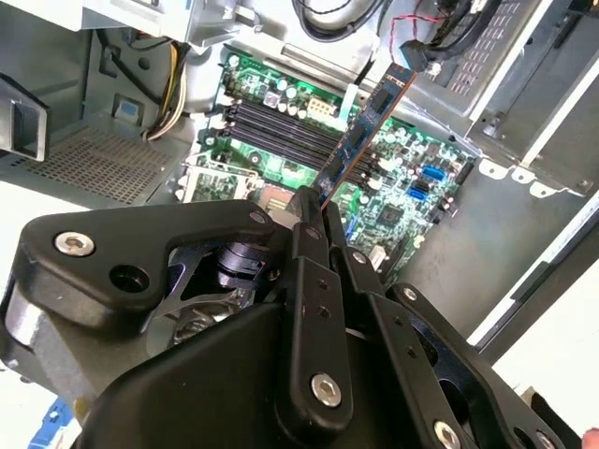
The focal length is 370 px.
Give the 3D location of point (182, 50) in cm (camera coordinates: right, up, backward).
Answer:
(-9.4, 14.1, -29.8)

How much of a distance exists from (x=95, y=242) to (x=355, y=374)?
0.198 feet

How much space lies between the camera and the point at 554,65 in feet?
0.99

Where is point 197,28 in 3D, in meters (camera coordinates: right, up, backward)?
(-0.049, 0.096, -0.180)

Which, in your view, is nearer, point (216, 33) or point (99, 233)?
point (99, 233)

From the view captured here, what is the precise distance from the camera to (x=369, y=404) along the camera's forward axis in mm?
73

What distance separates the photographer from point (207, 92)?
323 mm

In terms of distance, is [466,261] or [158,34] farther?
[466,261]

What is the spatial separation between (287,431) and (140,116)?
1.093 feet

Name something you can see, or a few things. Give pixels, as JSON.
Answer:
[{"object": "ram", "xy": [360, 131]}]

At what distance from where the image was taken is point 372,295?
100 mm

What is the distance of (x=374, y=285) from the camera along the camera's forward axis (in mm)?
113

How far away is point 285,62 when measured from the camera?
312 millimetres

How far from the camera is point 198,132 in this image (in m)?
0.34

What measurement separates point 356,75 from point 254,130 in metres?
0.10

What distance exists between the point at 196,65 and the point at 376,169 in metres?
0.18

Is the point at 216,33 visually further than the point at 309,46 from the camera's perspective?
No

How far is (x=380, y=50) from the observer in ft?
1.01
